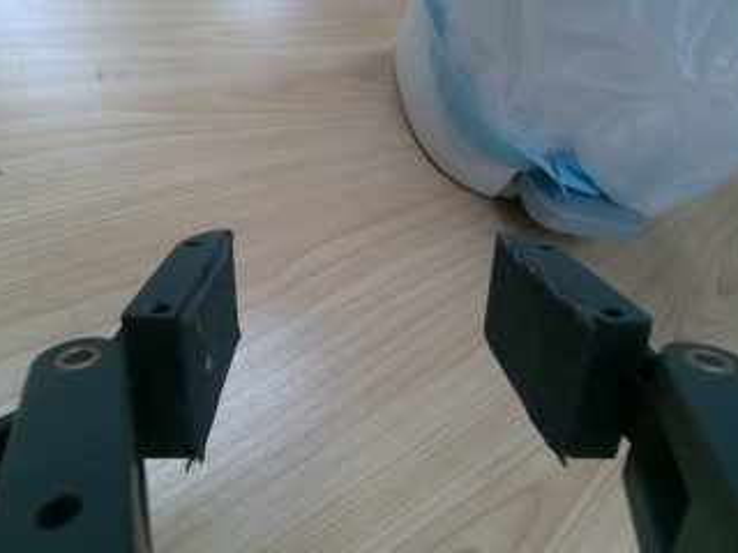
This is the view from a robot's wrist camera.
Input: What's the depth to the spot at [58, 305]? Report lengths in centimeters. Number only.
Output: 16.4
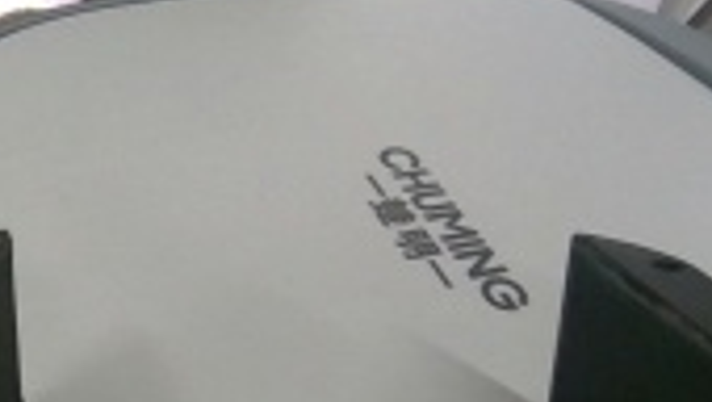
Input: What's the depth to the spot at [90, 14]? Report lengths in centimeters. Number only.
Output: 18.4
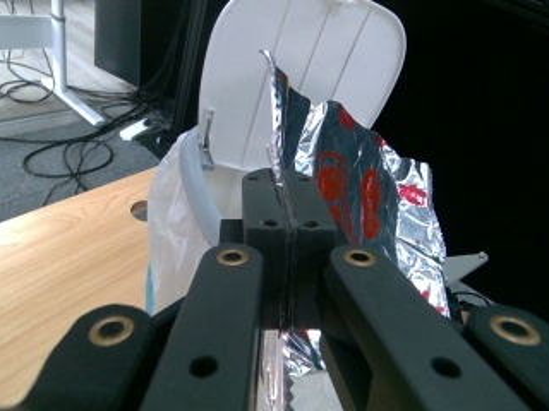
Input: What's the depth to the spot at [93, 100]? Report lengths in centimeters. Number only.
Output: 198.0
